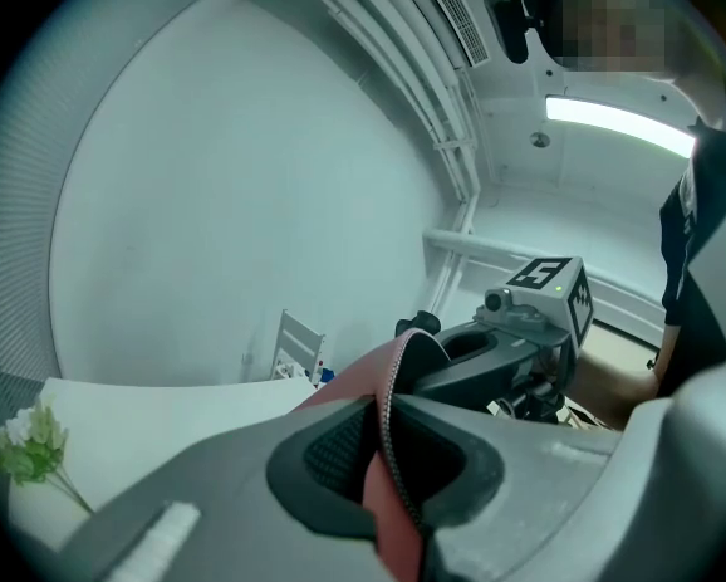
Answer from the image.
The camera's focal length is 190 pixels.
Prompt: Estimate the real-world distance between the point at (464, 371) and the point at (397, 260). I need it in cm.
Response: about 210.1 centimetres

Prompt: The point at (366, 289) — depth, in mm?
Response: about 1923 millimetres

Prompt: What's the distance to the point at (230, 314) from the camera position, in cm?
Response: about 110.9 centimetres

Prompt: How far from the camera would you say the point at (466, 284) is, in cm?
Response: about 237.7 centimetres

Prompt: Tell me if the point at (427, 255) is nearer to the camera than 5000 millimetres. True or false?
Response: true

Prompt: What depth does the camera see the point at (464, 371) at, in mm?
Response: about 115 millimetres

